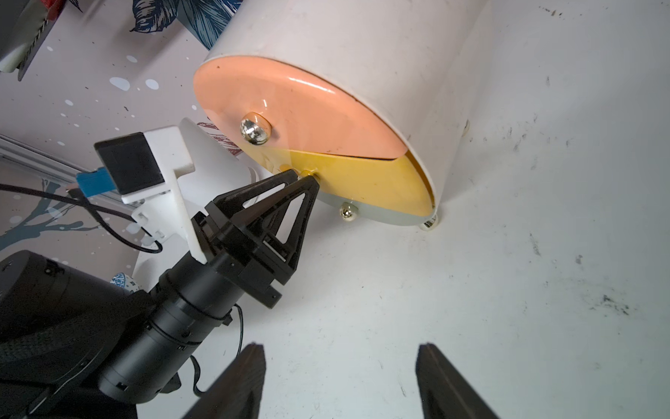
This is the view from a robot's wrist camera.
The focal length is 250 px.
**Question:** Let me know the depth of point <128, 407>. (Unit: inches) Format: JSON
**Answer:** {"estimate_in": 7.5}

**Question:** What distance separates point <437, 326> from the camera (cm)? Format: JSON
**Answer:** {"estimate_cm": 26.6}

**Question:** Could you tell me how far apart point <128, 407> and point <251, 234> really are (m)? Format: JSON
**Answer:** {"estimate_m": 0.152}

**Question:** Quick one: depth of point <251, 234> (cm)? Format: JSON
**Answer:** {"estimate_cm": 19.3}

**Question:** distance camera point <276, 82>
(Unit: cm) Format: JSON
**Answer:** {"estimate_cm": 14.5}

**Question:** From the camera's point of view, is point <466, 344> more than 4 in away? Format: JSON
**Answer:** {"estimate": true}

